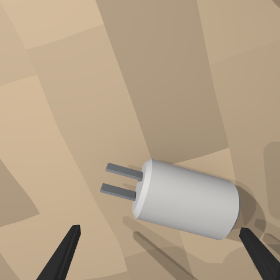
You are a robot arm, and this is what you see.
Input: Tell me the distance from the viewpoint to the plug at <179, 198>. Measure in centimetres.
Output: 9.3 centimetres, roughly.
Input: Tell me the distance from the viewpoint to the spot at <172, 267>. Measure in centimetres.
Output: 14.5 centimetres, roughly.
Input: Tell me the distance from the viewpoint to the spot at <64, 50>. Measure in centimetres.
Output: 9.7 centimetres, roughly.
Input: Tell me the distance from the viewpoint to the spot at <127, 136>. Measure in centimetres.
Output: 11.2 centimetres, roughly.
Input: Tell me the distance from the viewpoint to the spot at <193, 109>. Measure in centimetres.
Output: 10.6 centimetres, roughly.
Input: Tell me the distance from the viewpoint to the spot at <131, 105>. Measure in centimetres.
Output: 10.6 centimetres, roughly.
